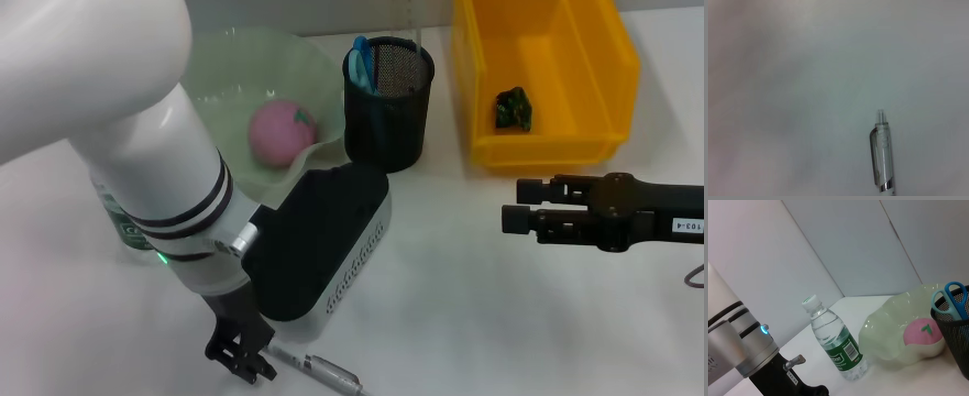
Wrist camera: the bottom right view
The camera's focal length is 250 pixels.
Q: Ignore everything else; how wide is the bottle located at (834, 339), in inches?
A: Approximately 2.3 in.
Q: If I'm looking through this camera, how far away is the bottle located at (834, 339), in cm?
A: Approximately 44.4 cm.
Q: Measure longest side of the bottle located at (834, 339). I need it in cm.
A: Approximately 18.1 cm.
